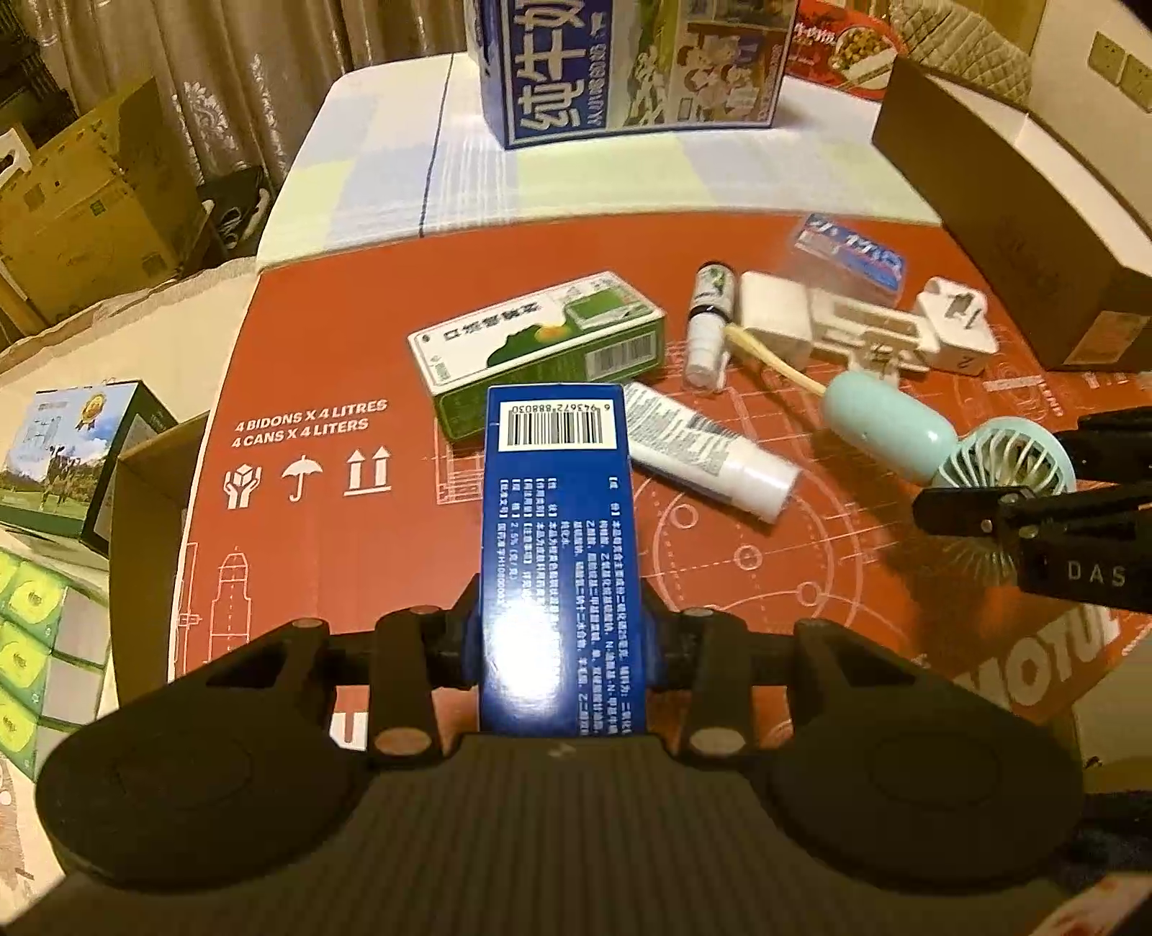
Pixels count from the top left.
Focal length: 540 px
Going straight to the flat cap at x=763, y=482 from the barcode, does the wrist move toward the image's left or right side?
right

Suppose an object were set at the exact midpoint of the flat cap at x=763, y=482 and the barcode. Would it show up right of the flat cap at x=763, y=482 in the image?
no

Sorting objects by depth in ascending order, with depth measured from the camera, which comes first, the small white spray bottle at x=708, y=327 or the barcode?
the barcode

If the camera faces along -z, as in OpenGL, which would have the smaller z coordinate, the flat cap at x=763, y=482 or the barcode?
the flat cap

